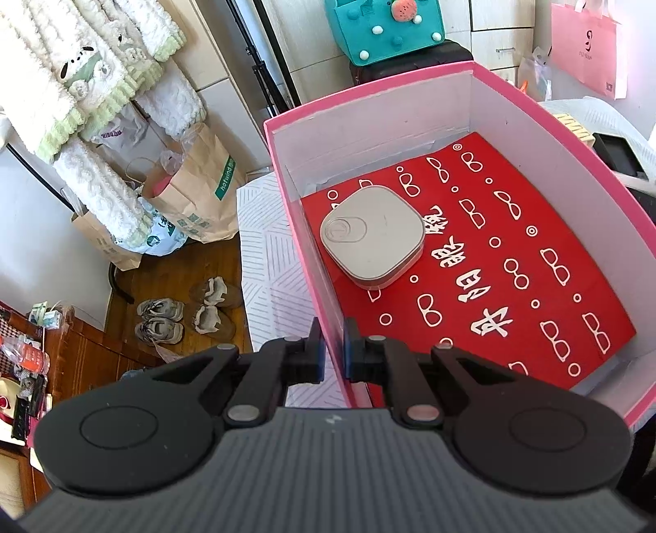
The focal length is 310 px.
estimated width of the rounded beige case: 3.0 in.
the red printed card depth: 8.2 in.
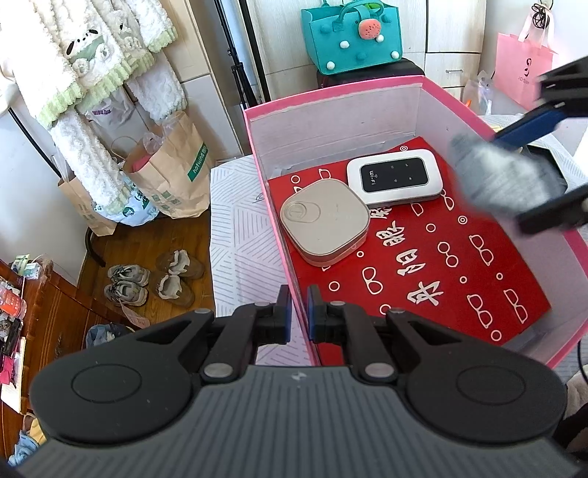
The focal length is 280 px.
the beige rounded-square case depth: 9.8 in.
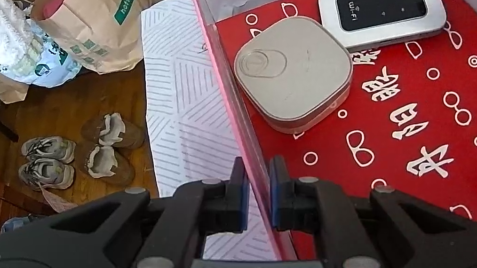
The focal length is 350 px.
the red printed sheet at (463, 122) depth: 8.3 in.
